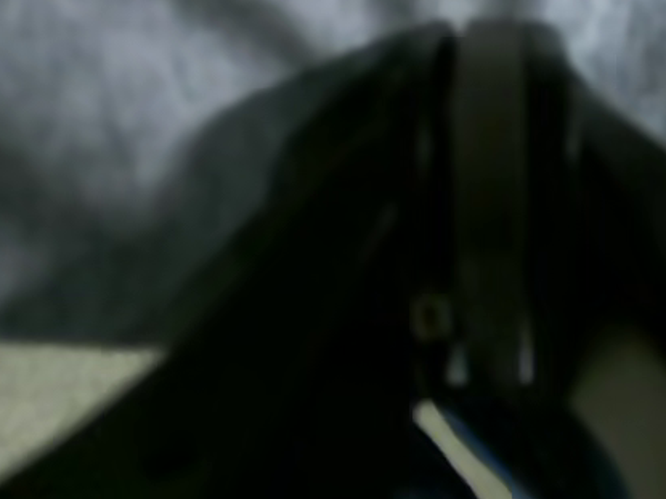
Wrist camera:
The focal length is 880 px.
**which of the spot at pixel (90, 278) and the spot at pixel (135, 409) does the camera see from farther away**
The spot at pixel (90, 278)

**Camera distance of the spot at pixel (151, 16) in mm? Roughly is fine.**
Around 99 millimetres

**Find the distance between the spot at pixel (483, 121) and the camera. (Unit: mm) Roughly is fine.**
Around 95 millimetres

**Please report the distance between the lens and the spot at pixel (129, 52). (Unit: mm) Roughly is fine.**
Around 100 millimetres

**What's the distance from my viewpoint to the spot at pixel (504, 166) in mm? Roughly is fine.**
Around 94 millimetres

**How far does the spot at pixel (211, 105) lie from the point of view of this shot in mm? Roughly is fine.**
Around 104 millimetres

**Estimate the real-world distance between the spot at pixel (90, 278) and the spot at pixel (211, 105). (Unit: mm) Roughly is fine.**
Around 24 millimetres

